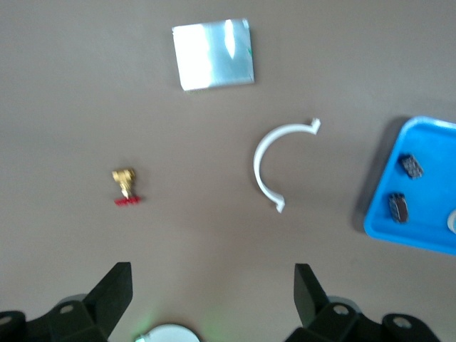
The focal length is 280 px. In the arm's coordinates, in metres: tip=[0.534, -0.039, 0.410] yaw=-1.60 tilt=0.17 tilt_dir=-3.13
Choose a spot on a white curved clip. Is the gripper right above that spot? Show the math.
White curved clip: at (311, 128)
Spot straight below the gripper: (223, 153)
Gap right in the image ≈ 0.170 m
Gap up in the image ≈ 0.050 m
Image right, in the arm's axes = (cos(yaw), sin(yaw)) = (cos(-1.60), sin(-1.60)) = (-0.029, -1.000)
Image up, in the arm's axes = (-sin(yaw), cos(yaw)) = (1.000, -0.029)
Move = gap right × image right + gap up × image up = 0.170 × (-0.029, -1.000) + 0.050 × (1.000, -0.029) = (0.045, -0.171) m
New position = tip + move = (0.534, -0.039) + (0.045, -0.171) = (0.579, -0.210) m
Distance to move = √(0.045² + (-0.171)²) = 0.177 m
Lined up (within 0.02 m)? 0.177 ≥ 0.02, so no
